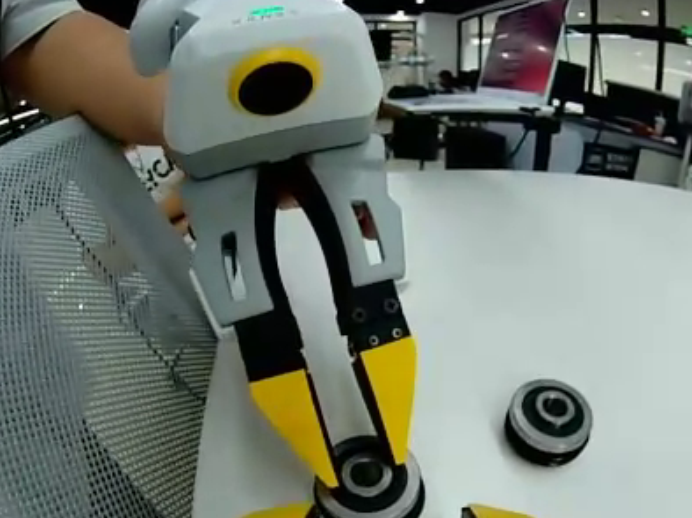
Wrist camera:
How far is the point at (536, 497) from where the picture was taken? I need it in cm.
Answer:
About 11.9 cm
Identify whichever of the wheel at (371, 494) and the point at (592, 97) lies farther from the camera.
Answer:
The point at (592, 97)
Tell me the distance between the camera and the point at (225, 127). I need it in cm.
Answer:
About 11.2 cm
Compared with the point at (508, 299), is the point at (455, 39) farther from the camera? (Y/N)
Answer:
Y
